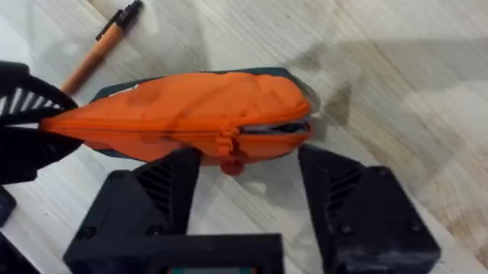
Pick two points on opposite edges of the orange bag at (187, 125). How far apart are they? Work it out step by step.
Physical span ≈ 18.7 cm
Edge pixels: (61, 134), (306, 117)
Span in the image = √((306 − 61)² + (134 − 117)²) = 246 px
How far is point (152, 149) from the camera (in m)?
0.224
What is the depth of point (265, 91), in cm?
20.0
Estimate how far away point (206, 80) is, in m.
0.214
